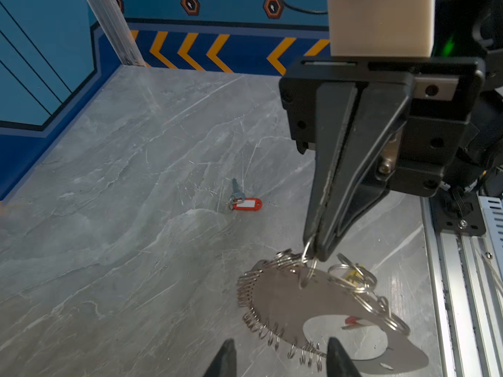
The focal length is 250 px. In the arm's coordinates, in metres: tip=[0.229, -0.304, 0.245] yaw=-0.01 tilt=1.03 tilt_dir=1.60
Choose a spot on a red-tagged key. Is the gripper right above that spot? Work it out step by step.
Red-tagged key: at (246, 204)
Spot straight below the gripper: (290, 370)
Offset right in the picture: about -0.067 m
Offset up in the picture: about 0.222 m
Picture right, in the arm's axes = (cos(yaw), sin(yaw)) = (cos(-0.01), sin(-0.01)) = (1.000, -0.010)
Picture up, in the arm's axes = (-sin(yaw), cos(yaw)) = (0.010, 1.000)
Move = offset right * picture right + offset up * picture up = -0.067 * (1.000, -0.010) + 0.222 * (0.010, 1.000) = (-0.065, 0.223) m
Target = tip + move = (0.229, -0.304) + (-0.065, 0.223) = (0.164, -0.081) m
Length of the move = sqrt((-0.065)^2 + 0.223^2) = 0.232 m
Lined up (within 0.02 m)? 0.232 >= 0.02, so no
